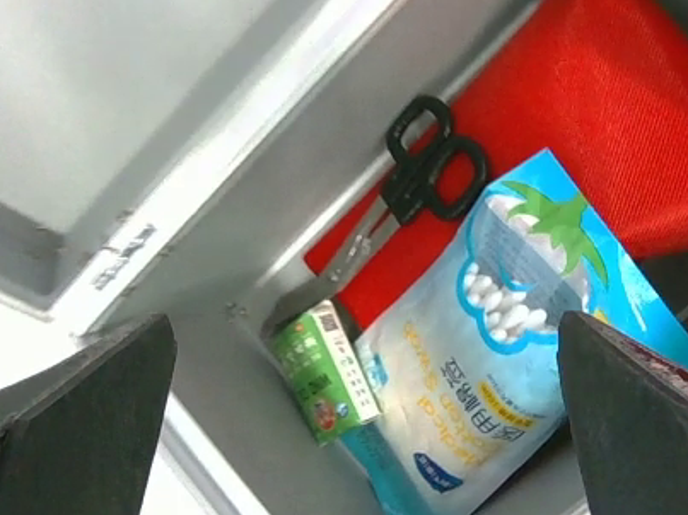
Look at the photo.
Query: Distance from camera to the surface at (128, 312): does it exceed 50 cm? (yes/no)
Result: no
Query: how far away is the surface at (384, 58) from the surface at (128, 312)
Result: 13.4 cm
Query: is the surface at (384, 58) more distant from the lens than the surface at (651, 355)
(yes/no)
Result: yes
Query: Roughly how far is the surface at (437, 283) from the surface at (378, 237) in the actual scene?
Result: 4.0 cm
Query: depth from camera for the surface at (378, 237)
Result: 29.3 cm
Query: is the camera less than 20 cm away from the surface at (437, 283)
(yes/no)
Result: no
